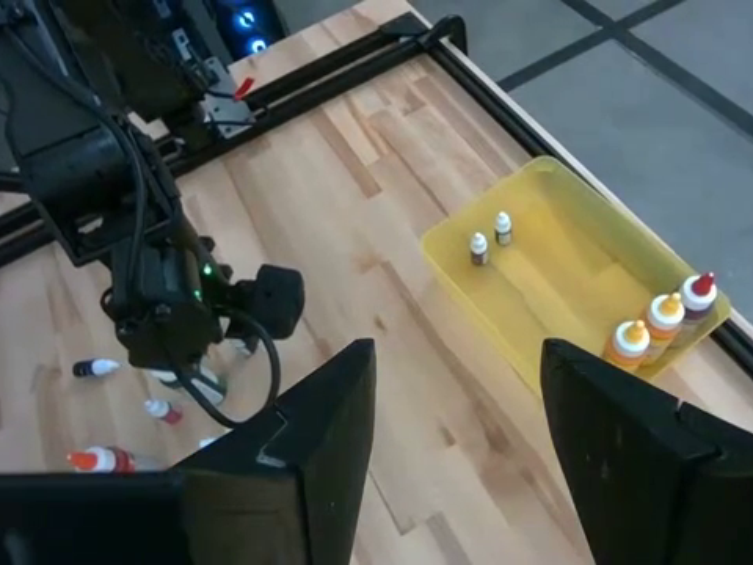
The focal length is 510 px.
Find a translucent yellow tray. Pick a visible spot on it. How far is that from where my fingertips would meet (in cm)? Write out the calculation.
Where the fingertips would meet: pixel (470, 365), depth ~ 10.9 cm
Translucent yellow tray: pixel (582, 269), depth ~ 57.0 cm
Ahead = object depth - fingertip depth = 57.0 - 10.9 = 46.1 cm
Right of the fingertips ~ 17.0 cm
Down from the fingertips ~ -2.9 cm
Distance = sqrt(ahead**2 + right**2 + down**2) = sqrt(46.1**2 + 17.0**2 + (-2.9)**2) = 49.2 cm
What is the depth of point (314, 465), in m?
0.062
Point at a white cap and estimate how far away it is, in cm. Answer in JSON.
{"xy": [477, 245], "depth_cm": 56.2}
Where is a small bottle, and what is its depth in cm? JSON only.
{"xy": [665, 313], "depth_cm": 42.5}
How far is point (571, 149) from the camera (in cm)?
175.0
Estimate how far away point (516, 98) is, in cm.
191.4
